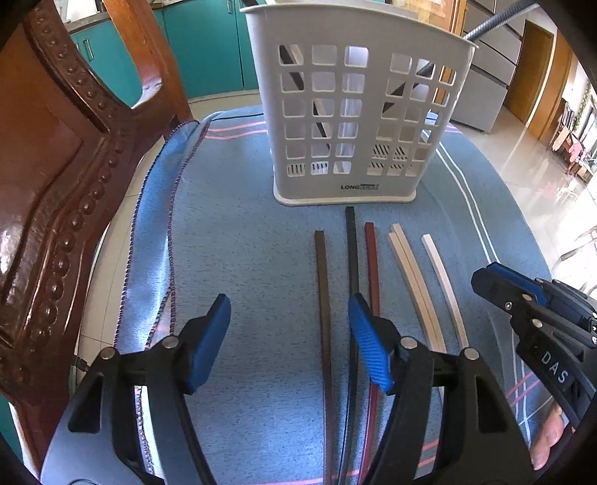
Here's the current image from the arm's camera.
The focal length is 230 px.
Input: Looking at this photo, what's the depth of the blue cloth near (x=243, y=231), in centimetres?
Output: 18.5 centimetres.
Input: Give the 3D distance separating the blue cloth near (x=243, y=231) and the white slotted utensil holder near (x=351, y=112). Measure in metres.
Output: That's roughly 0.122 metres.
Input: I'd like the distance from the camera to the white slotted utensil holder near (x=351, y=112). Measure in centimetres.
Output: 12.7 centimetres.
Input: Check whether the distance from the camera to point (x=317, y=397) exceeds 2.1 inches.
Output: yes
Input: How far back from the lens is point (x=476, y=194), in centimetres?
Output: About 19.4 centimetres from the camera.
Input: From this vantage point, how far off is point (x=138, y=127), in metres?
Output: Estimated at 0.145 metres.
